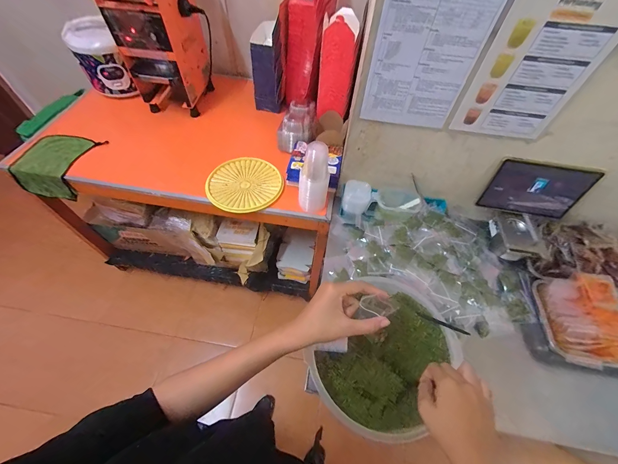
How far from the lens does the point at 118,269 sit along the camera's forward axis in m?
1.528

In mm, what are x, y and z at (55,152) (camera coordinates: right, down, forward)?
(-976, -305, 1031)

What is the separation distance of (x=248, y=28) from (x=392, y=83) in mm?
964

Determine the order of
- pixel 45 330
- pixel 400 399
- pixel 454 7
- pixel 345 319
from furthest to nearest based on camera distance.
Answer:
pixel 45 330, pixel 454 7, pixel 400 399, pixel 345 319

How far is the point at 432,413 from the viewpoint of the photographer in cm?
33.8

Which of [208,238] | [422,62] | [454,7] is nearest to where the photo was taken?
[454,7]

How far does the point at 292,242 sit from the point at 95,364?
1363 millimetres

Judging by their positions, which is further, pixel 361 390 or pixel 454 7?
pixel 454 7

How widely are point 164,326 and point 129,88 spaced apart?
4.161ft

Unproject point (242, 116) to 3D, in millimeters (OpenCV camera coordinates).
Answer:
(-309, -539, 1245)

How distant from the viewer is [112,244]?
1.429m

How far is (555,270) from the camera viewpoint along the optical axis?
0.733m

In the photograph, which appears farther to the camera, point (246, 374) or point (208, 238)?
point (208, 238)

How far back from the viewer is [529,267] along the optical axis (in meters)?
0.796

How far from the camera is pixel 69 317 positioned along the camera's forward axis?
1.538 m

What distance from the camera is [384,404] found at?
0.429m

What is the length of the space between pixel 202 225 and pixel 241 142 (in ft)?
1.577

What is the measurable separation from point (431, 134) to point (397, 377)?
1.906ft

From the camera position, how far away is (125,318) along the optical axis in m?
1.572

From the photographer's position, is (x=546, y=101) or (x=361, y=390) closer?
(x=361, y=390)

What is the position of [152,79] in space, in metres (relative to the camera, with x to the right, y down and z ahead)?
(-0.632, -0.616, 1.082)

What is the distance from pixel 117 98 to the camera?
116.0cm

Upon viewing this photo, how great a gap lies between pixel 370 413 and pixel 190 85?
1.217 meters
